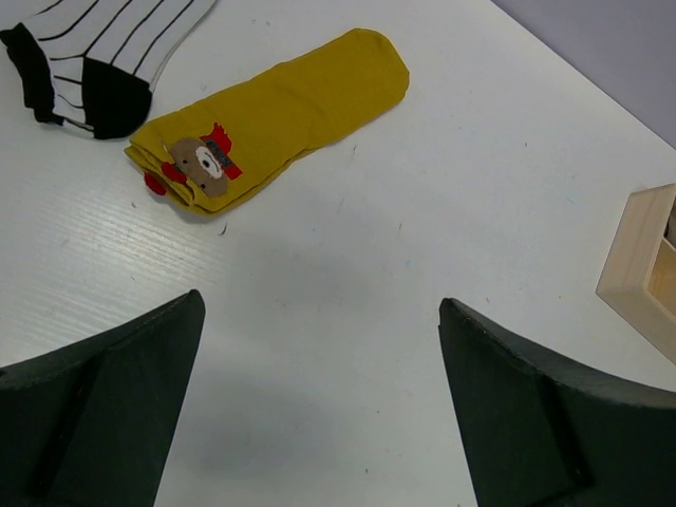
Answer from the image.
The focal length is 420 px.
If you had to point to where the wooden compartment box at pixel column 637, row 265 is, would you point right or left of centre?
right
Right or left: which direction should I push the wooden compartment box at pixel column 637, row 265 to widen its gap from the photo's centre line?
right
